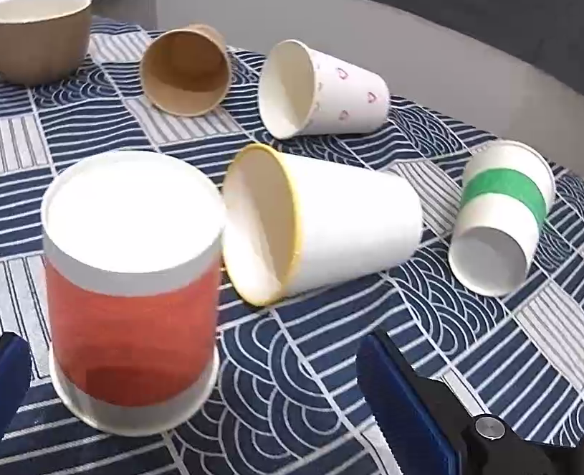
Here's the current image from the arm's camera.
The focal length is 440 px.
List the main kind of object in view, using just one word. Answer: Cups
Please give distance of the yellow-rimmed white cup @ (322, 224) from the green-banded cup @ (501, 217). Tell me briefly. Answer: About 12.6 centimeters.
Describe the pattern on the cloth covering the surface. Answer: The cloth has a navy and white patchwork of stripes, waves and overlapping curved arcs.
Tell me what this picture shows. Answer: Several paper cups, some lying on their sides and one upside down, sit on a navy and white patterned cloth with a bowl-like container at the back and gripper fingers in front.
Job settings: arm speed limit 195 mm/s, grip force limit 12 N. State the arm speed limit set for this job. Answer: The arm speed limit is 195 mm/s.
